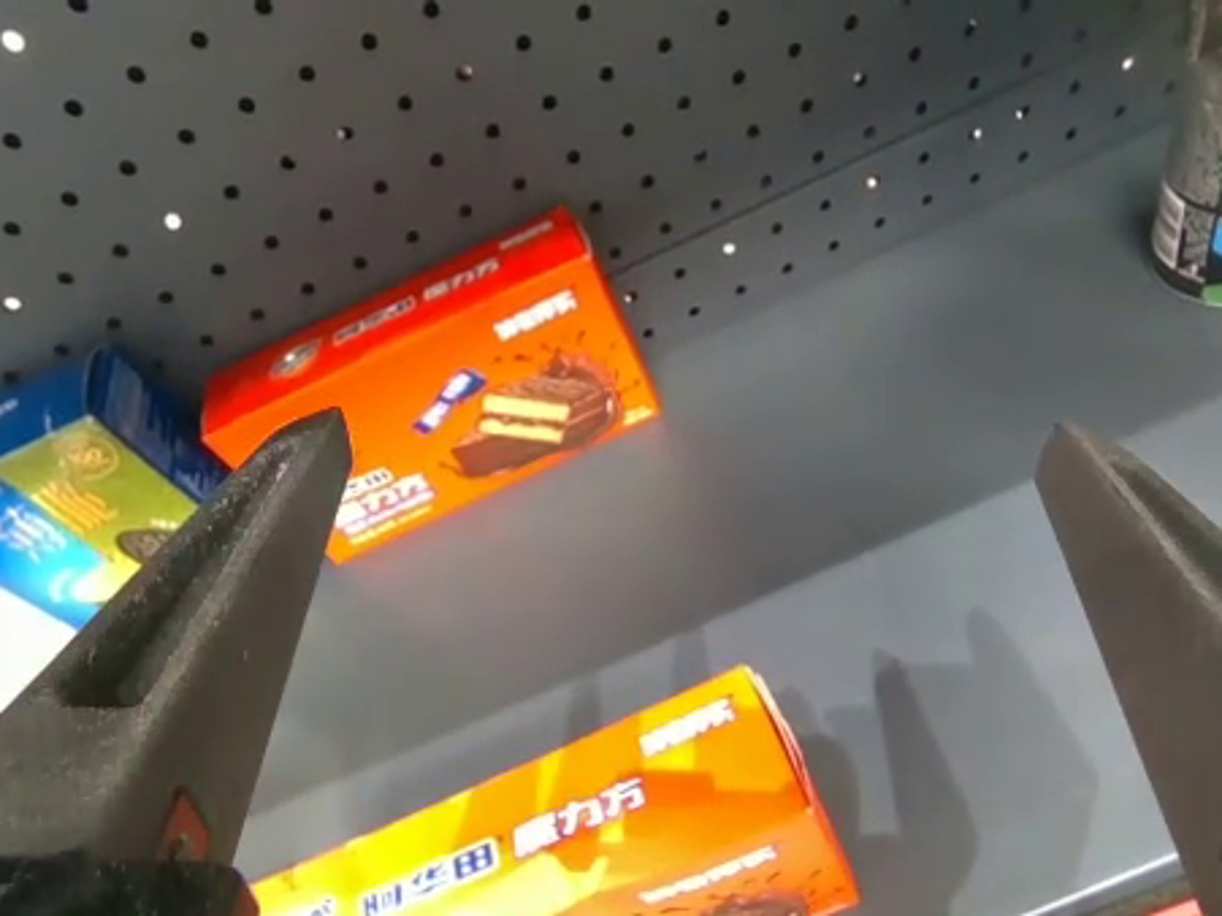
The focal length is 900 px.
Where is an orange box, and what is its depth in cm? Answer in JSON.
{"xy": [480, 369], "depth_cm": 38.4}
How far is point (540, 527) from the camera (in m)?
0.414
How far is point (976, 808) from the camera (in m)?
0.279
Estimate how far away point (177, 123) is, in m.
0.321
